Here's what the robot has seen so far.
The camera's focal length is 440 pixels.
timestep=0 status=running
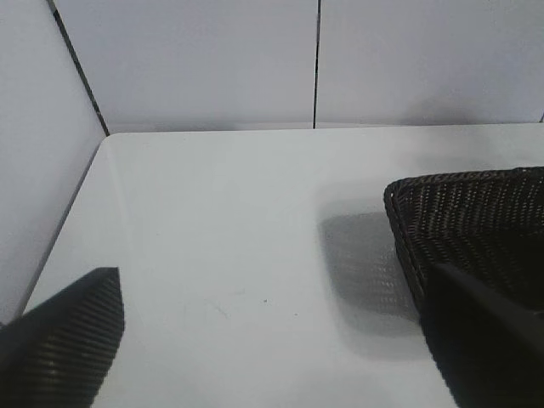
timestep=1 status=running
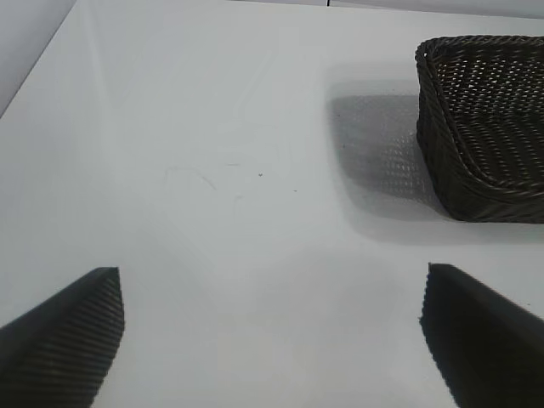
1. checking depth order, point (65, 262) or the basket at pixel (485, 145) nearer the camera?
Point (65, 262) and the basket at pixel (485, 145) differ in depth, and the closer of them is point (65, 262).
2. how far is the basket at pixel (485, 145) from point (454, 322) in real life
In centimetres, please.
In the real scene, point (454, 322) and the basket at pixel (485, 145) are separated by 47.7 cm, point to point.
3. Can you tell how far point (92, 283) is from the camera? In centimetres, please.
Along the camera's viewing axis, point (92, 283) is 10.4 cm out.
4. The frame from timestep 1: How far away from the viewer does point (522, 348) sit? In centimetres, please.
Looking through the camera, point (522, 348) is about 8.3 cm away.
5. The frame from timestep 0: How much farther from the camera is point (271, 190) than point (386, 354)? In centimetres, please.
From the viewpoint, point (271, 190) is farther than point (386, 354) by approximately 15.3 cm.
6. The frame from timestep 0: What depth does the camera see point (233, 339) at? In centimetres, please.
Judging by eye, point (233, 339) is 47.3 cm from the camera.
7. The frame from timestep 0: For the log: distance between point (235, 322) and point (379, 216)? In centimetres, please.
The Euclidean distance from point (235, 322) to point (379, 216) measures 22.4 cm.
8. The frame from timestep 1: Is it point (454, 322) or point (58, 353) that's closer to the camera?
Comparing point (454, 322) and point (58, 353), the smaller distance from the camera belongs to point (58, 353).
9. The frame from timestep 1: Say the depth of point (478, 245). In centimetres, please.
The estimated depth of point (478, 245) from the camera is 44.5 cm.
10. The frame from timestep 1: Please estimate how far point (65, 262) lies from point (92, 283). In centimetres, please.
The actual distance between point (65, 262) and point (92, 283) is close to 35.1 cm.
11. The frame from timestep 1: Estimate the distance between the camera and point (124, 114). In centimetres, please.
From where the picture was taken, point (124, 114) is about 54.2 cm away.
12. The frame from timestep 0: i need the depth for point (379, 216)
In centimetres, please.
Point (379, 216) appears at a camera distance of 56.5 cm.
